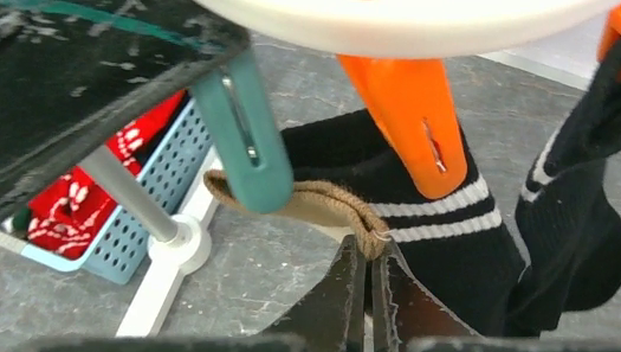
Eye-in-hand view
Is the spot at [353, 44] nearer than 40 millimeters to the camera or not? no
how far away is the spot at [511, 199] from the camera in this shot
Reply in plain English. Approximately 496 millimeters.
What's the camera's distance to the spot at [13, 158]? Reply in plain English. Somewhere near 100 millimeters.
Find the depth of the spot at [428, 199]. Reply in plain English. Maybe 127 millimeters.
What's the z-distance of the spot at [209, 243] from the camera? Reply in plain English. Around 544 millimeters.
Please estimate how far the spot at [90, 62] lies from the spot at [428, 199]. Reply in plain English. Roughly 80 millimeters.
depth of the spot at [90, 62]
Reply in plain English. I'd estimate 96 millimeters.
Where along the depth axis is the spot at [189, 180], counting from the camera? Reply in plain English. Looks like 582 millimeters.
